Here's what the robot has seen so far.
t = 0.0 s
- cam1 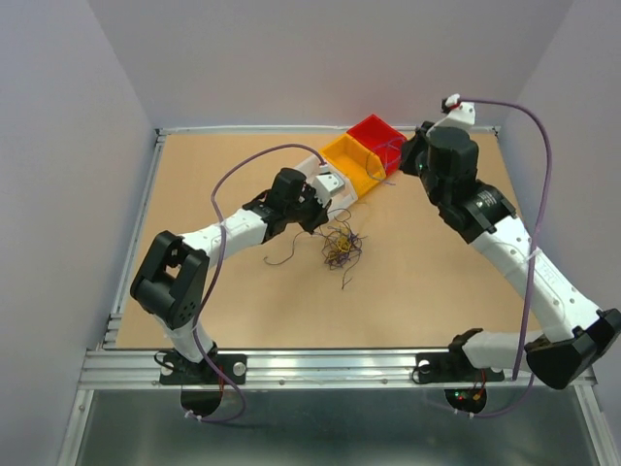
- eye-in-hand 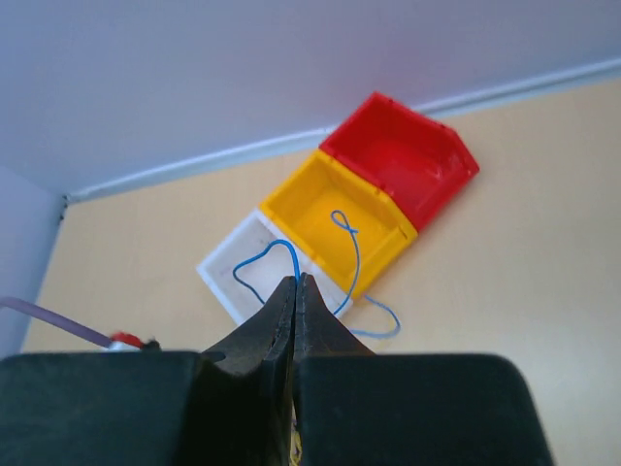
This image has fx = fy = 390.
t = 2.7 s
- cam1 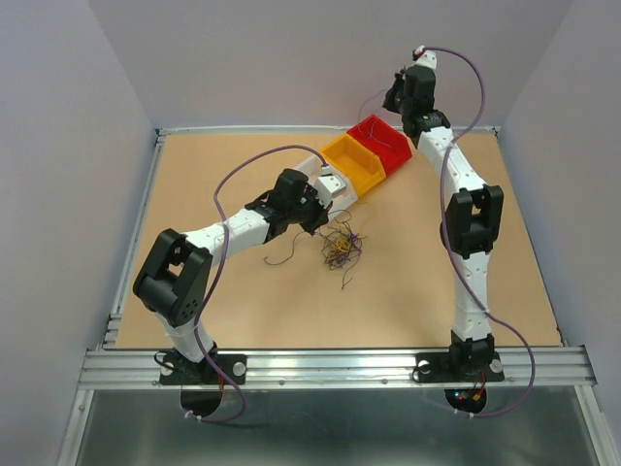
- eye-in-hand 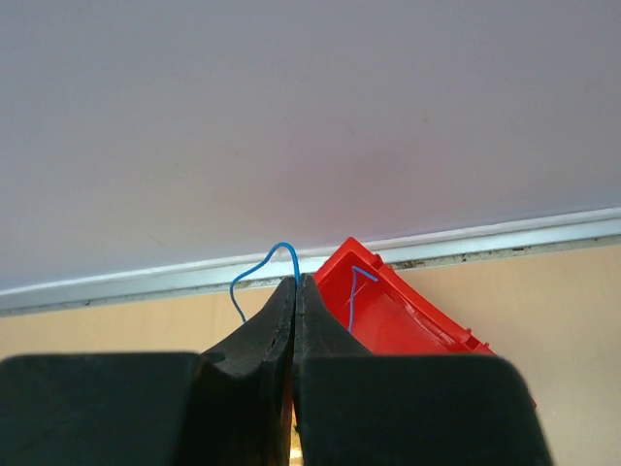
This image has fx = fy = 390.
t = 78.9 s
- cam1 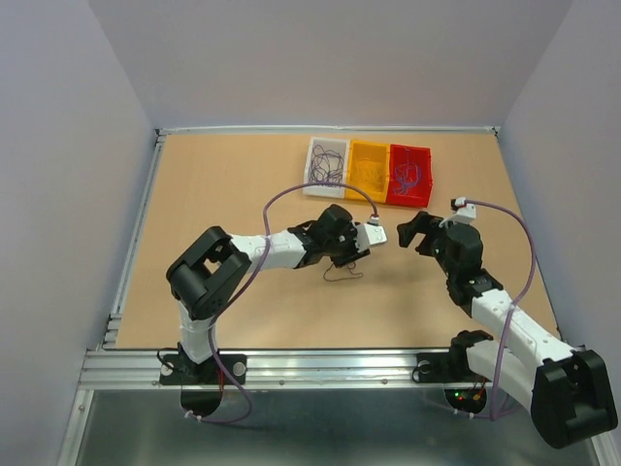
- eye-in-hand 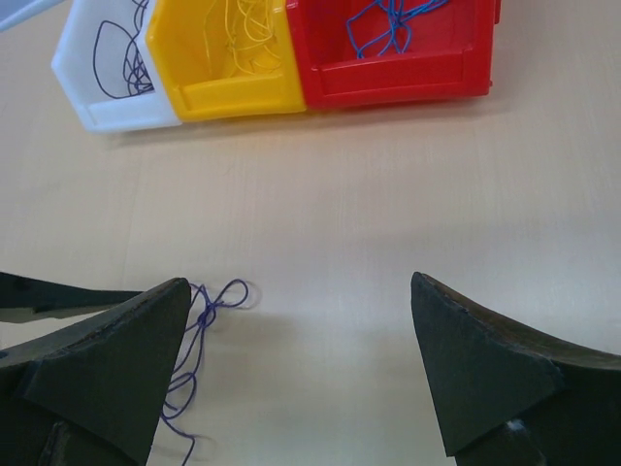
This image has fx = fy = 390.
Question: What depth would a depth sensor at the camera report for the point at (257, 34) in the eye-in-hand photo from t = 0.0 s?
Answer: 50.4 cm

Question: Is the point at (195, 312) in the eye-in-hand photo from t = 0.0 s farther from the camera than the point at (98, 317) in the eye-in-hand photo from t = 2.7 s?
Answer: yes

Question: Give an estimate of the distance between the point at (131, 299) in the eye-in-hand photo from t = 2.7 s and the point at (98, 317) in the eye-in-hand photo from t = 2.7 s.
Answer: 4.7 cm

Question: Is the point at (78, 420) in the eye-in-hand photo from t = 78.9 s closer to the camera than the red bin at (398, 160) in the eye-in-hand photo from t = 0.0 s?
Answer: yes

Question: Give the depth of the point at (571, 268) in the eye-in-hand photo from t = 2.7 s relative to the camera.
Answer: 32.2 cm

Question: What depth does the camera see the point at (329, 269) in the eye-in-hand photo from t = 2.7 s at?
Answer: 30.6 cm

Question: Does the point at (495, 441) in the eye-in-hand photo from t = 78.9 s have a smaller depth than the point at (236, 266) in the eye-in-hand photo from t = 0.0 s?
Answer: yes

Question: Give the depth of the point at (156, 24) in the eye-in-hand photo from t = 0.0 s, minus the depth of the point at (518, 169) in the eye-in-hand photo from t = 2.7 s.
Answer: 20.0 cm

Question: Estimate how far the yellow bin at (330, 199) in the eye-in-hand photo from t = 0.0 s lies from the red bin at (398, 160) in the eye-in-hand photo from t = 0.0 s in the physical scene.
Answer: 11.4 cm

